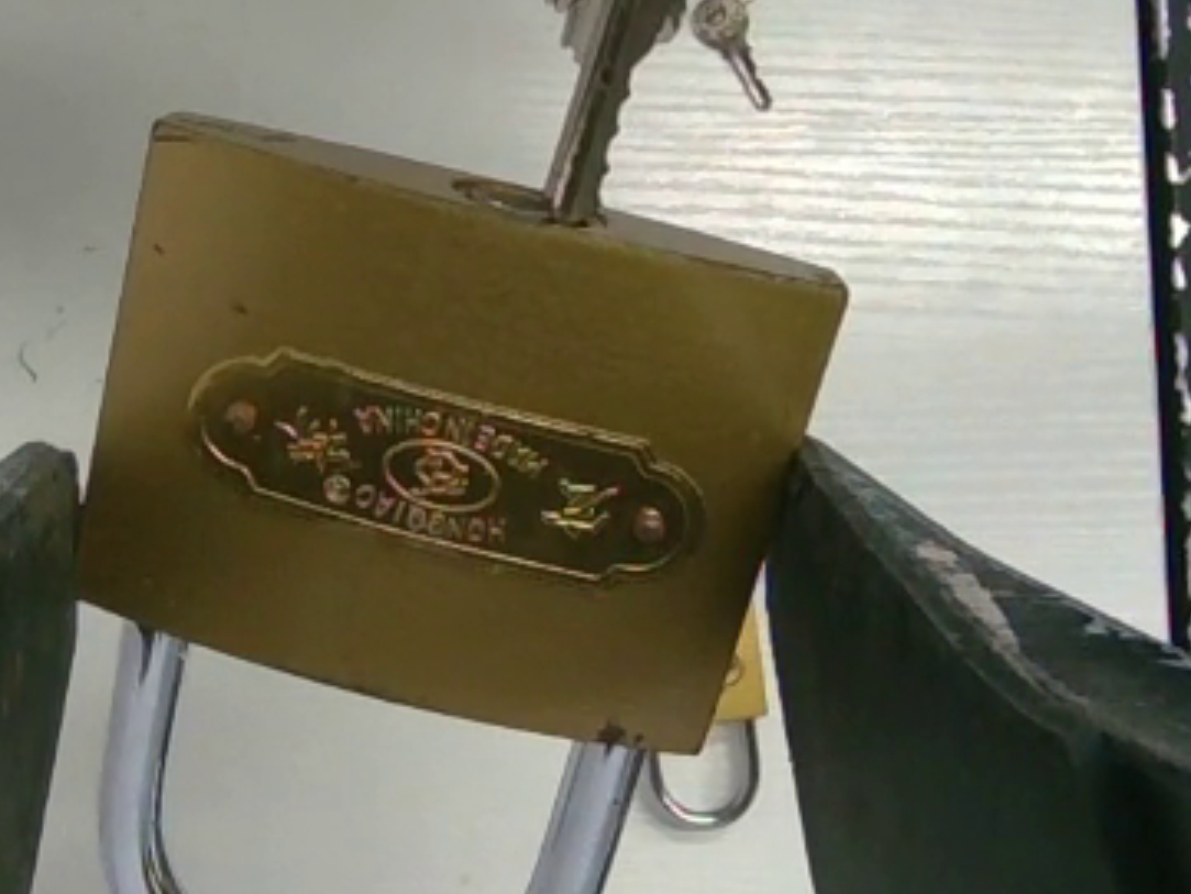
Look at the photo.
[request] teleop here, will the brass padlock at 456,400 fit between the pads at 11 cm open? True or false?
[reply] true
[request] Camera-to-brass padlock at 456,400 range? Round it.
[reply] 13 cm
